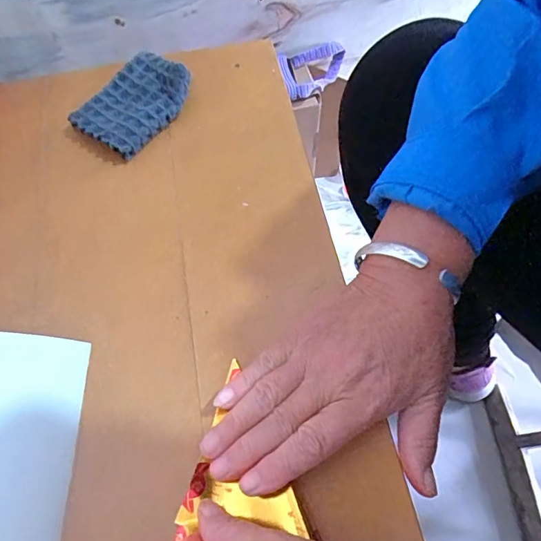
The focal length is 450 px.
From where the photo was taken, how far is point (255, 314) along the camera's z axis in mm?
325

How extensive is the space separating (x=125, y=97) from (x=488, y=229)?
0.327 meters

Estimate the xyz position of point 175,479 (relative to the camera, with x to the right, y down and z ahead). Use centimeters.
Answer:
(-5.9, 13.1, 27.4)

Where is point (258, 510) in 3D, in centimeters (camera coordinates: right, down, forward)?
(-0.7, 14.2, 26.2)

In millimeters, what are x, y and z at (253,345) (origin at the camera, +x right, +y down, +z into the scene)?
(-12, 53, 313)

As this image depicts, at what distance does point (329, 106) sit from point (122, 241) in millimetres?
490

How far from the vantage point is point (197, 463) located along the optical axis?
27.6 centimetres

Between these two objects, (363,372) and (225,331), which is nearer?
(363,372)

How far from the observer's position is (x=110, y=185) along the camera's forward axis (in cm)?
39.1

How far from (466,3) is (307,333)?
0.653 m

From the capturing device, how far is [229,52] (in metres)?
0.479

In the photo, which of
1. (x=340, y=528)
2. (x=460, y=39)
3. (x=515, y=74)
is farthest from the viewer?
(x=460, y=39)

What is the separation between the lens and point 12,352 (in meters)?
0.288

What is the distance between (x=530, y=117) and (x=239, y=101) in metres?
0.254

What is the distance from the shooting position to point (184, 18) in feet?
2.017

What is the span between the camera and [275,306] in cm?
32.7

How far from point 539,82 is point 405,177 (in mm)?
93

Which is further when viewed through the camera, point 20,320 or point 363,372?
point 20,320

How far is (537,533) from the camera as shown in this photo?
571mm

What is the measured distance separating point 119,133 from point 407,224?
259 millimetres

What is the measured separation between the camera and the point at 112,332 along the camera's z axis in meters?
0.322

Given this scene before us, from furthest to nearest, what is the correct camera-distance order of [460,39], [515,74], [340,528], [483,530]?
[483,530] → [460,39] → [515,74] → [340,528]

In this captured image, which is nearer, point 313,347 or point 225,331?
point 313,347
